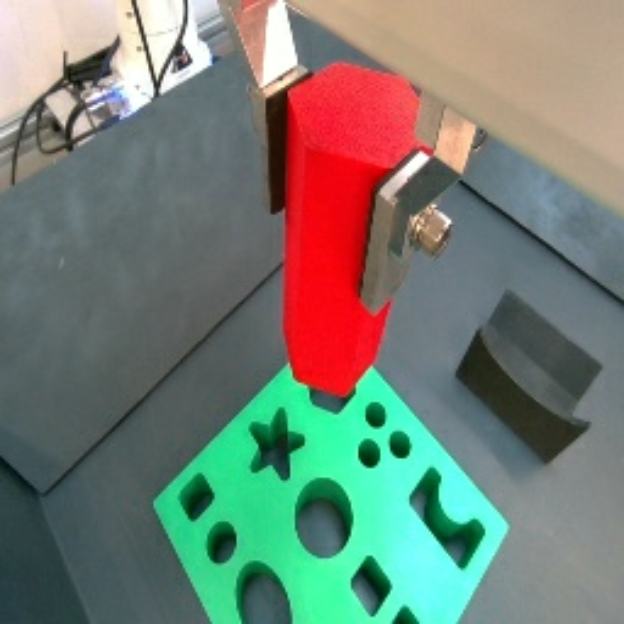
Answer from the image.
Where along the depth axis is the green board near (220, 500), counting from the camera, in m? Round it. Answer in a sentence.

The z-distance from the camera to the green board near (220, 500) is 0.34 m.

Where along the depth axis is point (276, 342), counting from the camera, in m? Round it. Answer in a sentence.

The z-distance from the camera to point (276, 342) is 0.48 m.

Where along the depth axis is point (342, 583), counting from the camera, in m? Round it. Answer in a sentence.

The z-distance from the camera to point (342, 583) is 0.31 m.

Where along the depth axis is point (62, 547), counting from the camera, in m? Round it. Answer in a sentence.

The z-distance from the camera to point (62, 547) is 0.37 m.

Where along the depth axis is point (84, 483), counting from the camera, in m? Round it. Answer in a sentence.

The z-distance from the camera to point (84, 483) is 0.40 m.

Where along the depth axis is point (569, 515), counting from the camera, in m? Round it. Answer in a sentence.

The z-distance from the camera to point (569, 515) is 0.38 m.

